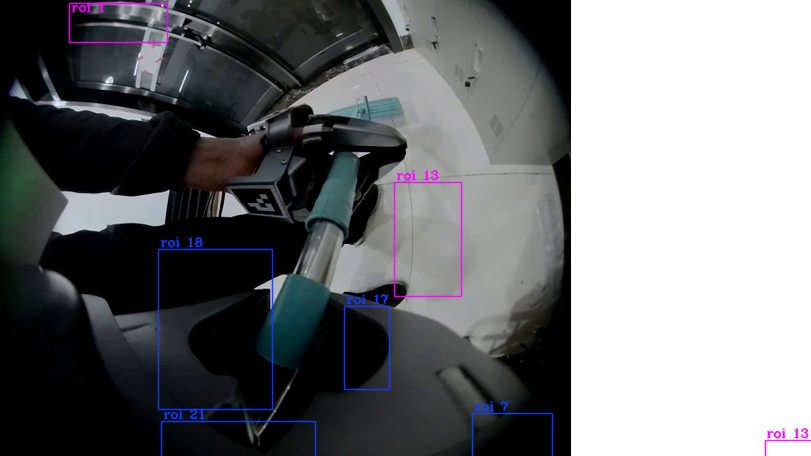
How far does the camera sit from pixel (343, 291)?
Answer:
57.9 centimetres
